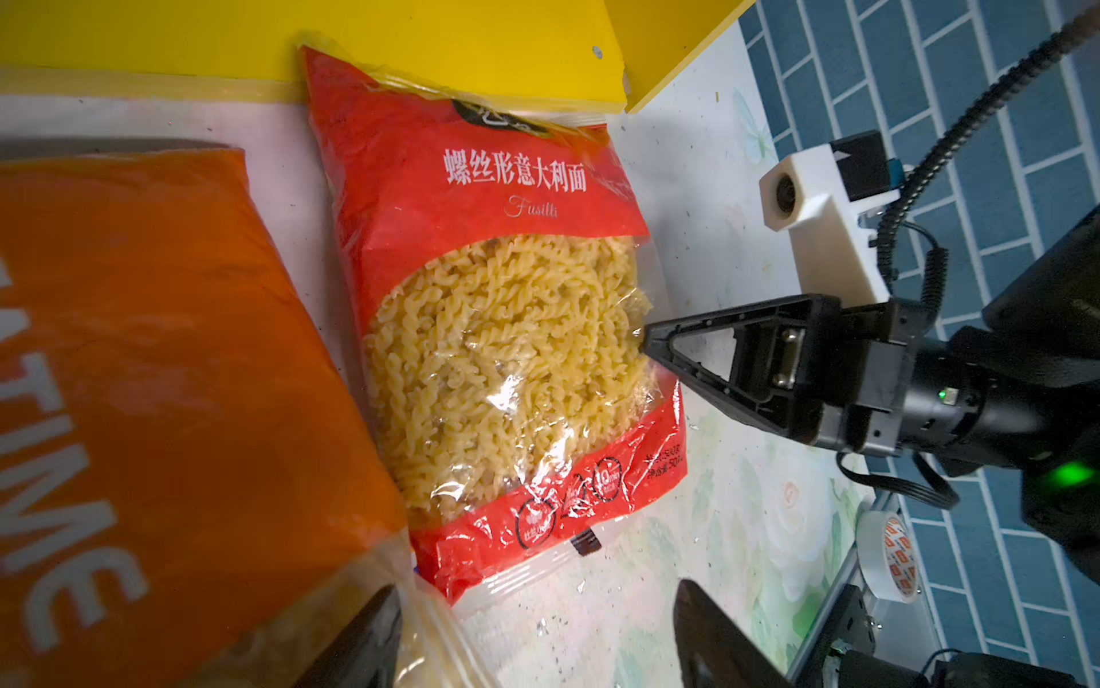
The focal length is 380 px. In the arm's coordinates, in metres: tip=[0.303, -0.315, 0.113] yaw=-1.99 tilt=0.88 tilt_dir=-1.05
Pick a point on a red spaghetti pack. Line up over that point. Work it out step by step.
Red spaghetti pack: pixel (494, 235)
Going straight down, the gripper lands at: (424, 548)
Error right in the image: about 0.017 m
Error up in the image: about 0.120 m
Image right, in the arm's axes = (cos(yaw), sin(yaw)) = (cos(-1.99), sin(-1.99)) = (-0.407, -0.913)
Image up, in the arm's axes = (-sin(yaw), cos(yaw)) = (0.913, -0.407)
Move = error right * image right + error up * image up = 0.017 * (-0.407, -0.913) + 0.120 * (0.913, -0.407) = (0.103, -0.064) m
Target = tip + move = (0.303, -0.315) + (0.103, -0.064) = (0.406, -0.379) m
Distance to move = sqrt(0.103^2 + (-0.064)^2) = 0.121 m
Lined up before moving (within 0.02 m)? 0.121 >= 0.02, so no
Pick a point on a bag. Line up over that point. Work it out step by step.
Bag: pixel (200, 493)
Going straight down, the gripper lands at: (424, 548)
Error right in the image: about -0.067 m
Error up in the image: about 0.025 m
Image right, in the arm's axes = (cos(yaw), sin(yaw)) = (cos(-1.99), sin(-1.99)) = (-0.407, -0.913)
Image up, in the arm's axes = (-sin(yaw), cos(yaw)) = (0.913, -0.407)
Move = error right * image right + error up * image up = -0.067 * (-0.407, -0.913) + 0.025 * (0.913, -0.407) = (0.050, 0.051) m
Target = tip + move = (0.303, -0.315) + (0.050, 0.051) = (0.353, -0.264) m
Distance to move = sqrt(0.050^2 + 0.051^2) = 0.071 m
Lined up before moving (within 0.02 m)? 0.071 >= 0.02, so no
